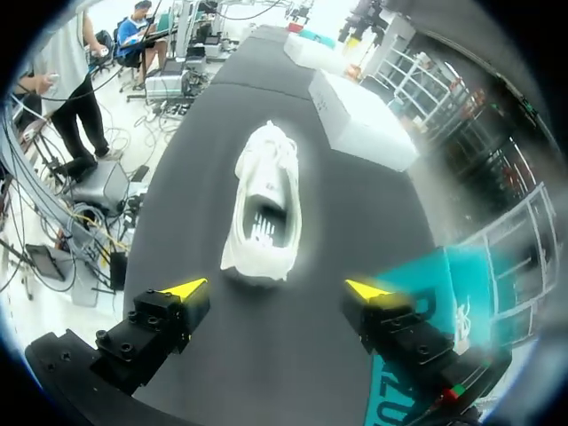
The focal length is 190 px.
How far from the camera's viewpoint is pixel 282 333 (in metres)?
0.221

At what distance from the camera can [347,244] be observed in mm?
320

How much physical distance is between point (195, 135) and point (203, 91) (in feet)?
0.729

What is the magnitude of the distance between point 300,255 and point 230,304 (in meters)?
0.130

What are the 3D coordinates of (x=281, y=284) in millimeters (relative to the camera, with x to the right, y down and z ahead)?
(5, 101, 257)

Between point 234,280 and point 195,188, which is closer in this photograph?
point 234,280

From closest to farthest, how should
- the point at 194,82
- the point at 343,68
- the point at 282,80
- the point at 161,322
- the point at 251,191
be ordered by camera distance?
1. the point at 161,322
2. the point at 251,191
3. the point at 282,80
4. the point at 343,68
5. the point at 194,82

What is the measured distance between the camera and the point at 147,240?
23.0 centimetres

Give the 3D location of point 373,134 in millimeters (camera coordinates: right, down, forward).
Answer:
(233, -195, 388)

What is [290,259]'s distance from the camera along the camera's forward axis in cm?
19.6

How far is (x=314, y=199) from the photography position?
348 millimetres

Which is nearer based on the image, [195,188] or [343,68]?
[195,188]

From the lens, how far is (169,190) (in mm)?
276

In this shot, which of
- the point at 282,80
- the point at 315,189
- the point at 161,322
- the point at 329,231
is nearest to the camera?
the point at 161,322

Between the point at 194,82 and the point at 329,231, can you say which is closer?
the point at 329,231

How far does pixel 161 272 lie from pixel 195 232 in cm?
8.0

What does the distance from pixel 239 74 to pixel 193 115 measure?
339 millimetres

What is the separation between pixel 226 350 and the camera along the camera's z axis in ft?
0.627

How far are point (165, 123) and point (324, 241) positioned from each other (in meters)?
1.731

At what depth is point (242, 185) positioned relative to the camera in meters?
0.224

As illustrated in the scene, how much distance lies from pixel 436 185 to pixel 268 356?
11.260ft

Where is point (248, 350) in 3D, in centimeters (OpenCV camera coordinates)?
(-3.9, 18.0, 19.8)

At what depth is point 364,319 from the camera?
0.207 feet
